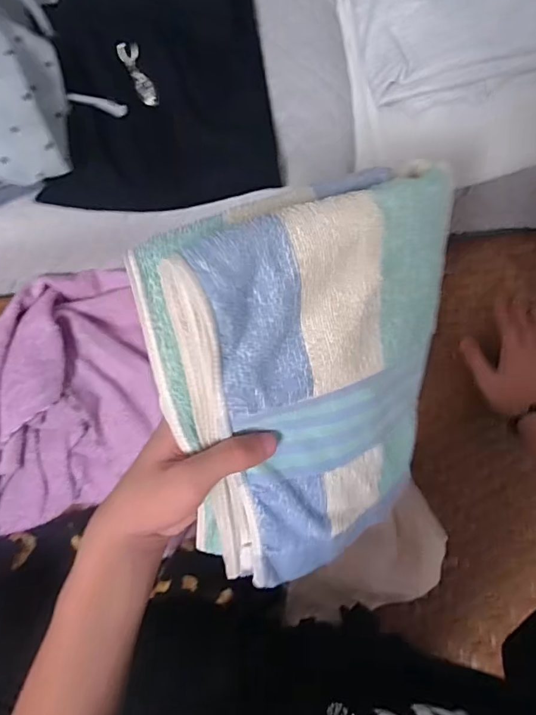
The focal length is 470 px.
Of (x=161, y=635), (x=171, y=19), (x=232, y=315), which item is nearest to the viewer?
(x=232, y=315)

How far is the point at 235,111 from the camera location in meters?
0.473

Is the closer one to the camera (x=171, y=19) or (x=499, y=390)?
(x=171, y=19)

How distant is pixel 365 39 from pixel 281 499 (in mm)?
419

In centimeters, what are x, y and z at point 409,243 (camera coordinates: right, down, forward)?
(7.9, -6.1, 25.8)

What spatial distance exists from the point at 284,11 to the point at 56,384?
47.4 centimetres

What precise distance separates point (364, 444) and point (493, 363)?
1.105ft

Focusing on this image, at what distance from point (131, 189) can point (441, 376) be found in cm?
42.0

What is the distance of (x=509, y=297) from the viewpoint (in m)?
0.591

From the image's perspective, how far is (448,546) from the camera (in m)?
0.588

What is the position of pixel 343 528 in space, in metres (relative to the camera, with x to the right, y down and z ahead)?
(0.053, 0.119, 0.321)

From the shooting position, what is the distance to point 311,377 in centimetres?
25.8

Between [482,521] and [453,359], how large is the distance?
209 millimetres

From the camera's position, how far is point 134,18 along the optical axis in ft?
1.527

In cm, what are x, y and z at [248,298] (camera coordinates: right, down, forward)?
(-0.8, -2.7, 22.6)

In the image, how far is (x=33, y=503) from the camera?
601 mm

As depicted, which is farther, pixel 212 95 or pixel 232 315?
pixel 212 95

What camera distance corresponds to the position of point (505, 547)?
57.2 cm

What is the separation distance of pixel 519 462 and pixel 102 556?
50.7 centimetres

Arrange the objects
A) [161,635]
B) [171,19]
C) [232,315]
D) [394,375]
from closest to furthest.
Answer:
[232,315] < [394,375] < [171,19] < [161,635]

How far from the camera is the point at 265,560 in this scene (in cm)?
29.6

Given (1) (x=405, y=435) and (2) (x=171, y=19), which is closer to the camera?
(1) (x=405, y=435)

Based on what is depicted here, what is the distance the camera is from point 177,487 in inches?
9.94
